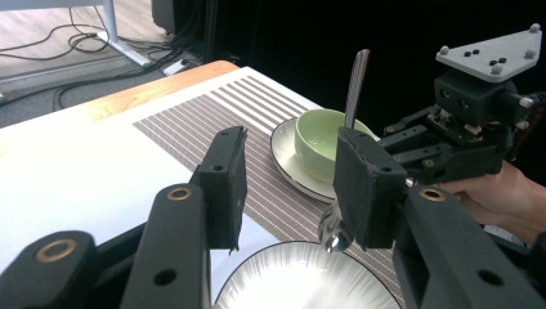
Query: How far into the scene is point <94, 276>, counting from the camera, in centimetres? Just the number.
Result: 5.8
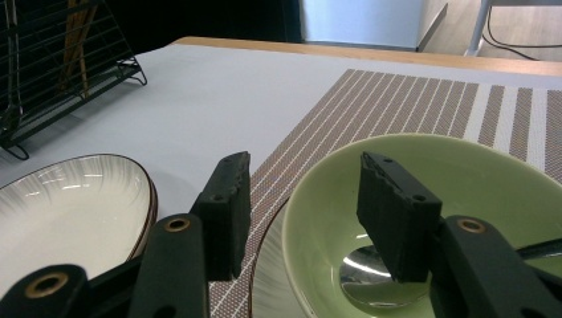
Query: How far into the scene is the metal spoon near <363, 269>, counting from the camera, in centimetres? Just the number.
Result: 15.7
